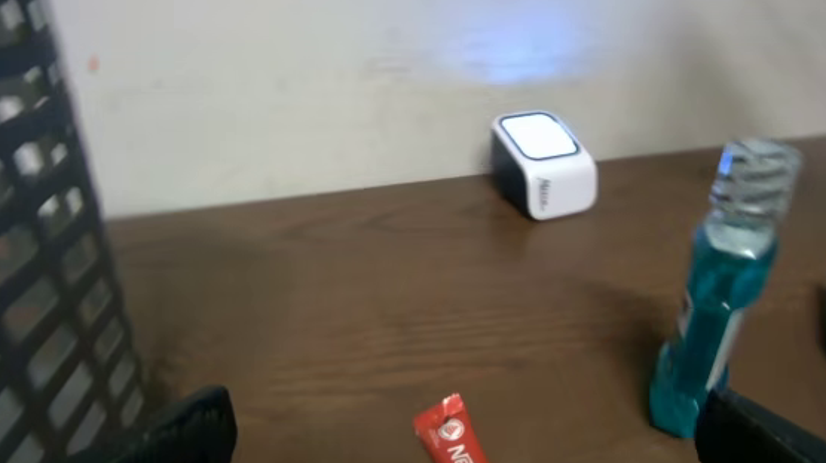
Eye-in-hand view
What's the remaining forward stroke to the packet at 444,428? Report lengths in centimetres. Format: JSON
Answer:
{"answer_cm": 13.7}
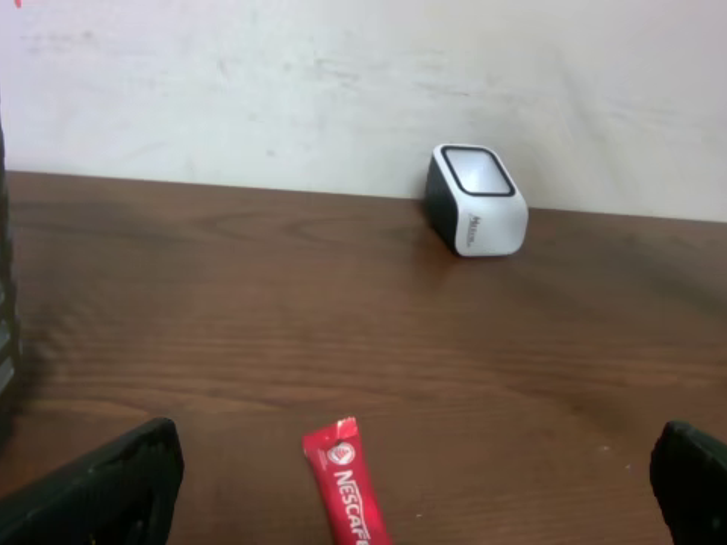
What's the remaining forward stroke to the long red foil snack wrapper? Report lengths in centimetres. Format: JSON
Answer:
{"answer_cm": 14.2}
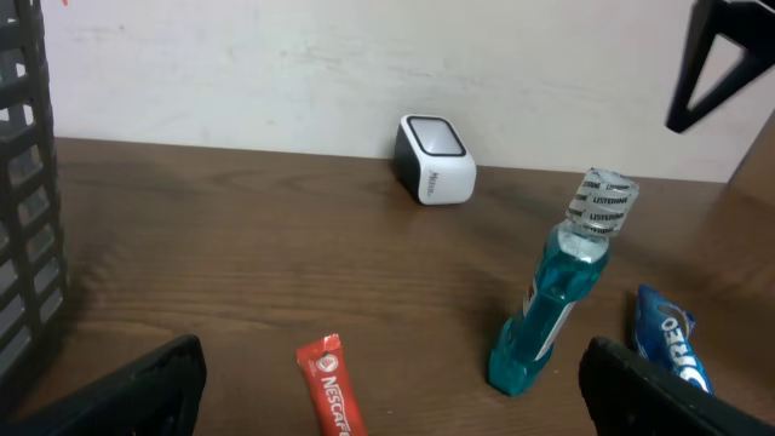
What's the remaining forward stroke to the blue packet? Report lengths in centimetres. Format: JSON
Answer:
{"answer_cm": 19.1}
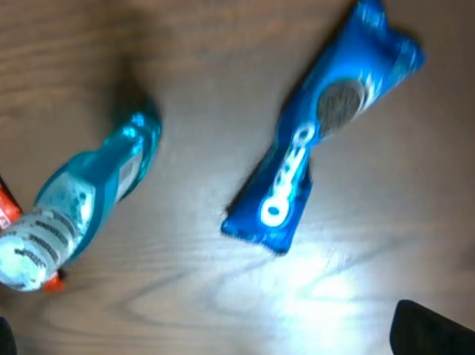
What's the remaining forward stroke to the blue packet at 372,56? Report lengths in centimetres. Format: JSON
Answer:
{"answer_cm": 18.5}
